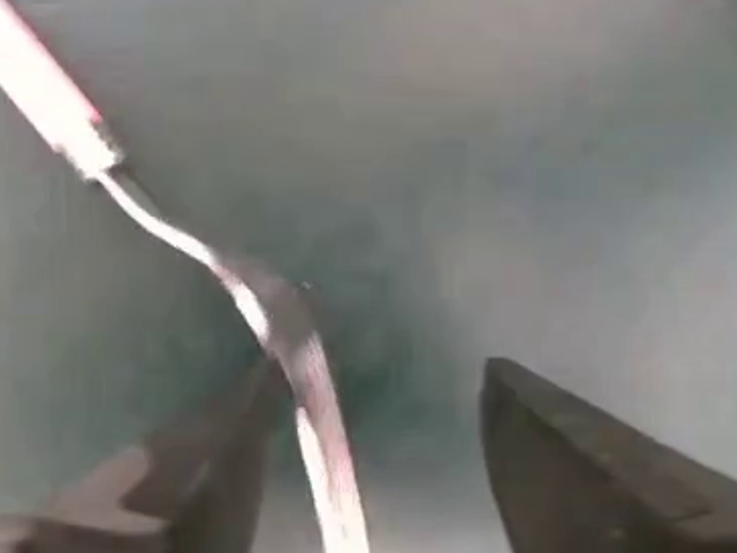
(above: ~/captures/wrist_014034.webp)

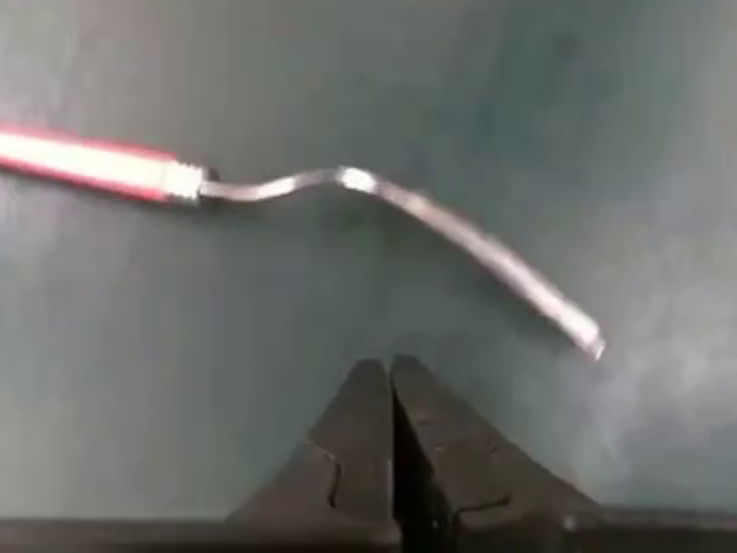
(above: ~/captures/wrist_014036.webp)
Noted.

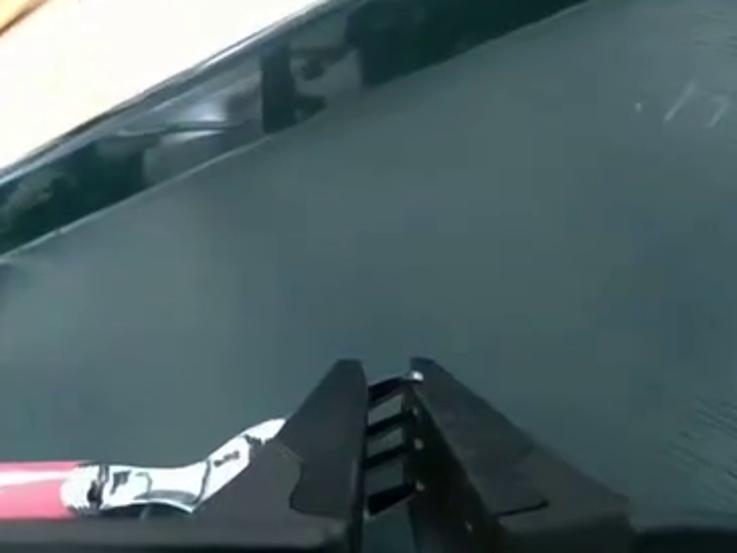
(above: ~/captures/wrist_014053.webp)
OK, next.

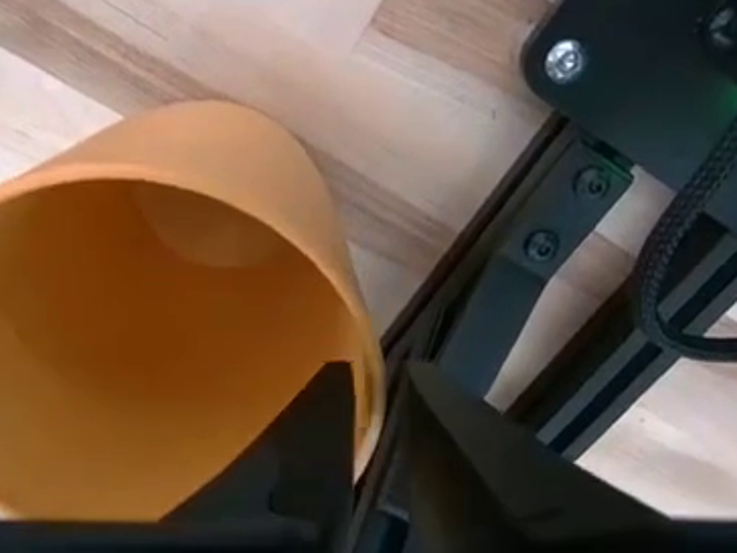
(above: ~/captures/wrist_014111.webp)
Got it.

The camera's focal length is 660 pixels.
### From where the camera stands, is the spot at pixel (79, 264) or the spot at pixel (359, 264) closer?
the spot at pixel (79, 264)

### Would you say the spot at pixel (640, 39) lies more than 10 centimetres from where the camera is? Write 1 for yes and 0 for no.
1

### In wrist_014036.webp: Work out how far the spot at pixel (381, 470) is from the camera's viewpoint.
around 6.8 centimetres

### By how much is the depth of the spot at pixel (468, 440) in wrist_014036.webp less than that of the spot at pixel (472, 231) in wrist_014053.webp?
7.8 centimetres

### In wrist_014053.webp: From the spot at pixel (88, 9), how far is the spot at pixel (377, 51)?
around 18.1 centimetres

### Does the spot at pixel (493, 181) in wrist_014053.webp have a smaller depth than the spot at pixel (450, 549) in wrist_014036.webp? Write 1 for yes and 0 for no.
0

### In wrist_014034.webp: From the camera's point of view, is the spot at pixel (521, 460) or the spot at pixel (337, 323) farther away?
the spot at pixel (337, 323)

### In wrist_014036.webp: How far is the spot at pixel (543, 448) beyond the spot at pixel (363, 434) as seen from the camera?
around 7.2 centimetres

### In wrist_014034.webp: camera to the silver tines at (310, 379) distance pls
around 12.5 centimetres

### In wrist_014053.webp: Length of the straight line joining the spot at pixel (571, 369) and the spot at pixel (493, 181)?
around 5.0 centimetres

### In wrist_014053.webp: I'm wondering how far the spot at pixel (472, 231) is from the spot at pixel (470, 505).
around 9.2 centimetres

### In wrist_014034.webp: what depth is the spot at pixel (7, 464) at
around 11.5 centimetres

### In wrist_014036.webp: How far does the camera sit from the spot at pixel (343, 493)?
around 6.3 centimetres

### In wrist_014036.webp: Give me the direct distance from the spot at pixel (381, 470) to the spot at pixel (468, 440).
around 1.3 centimetres

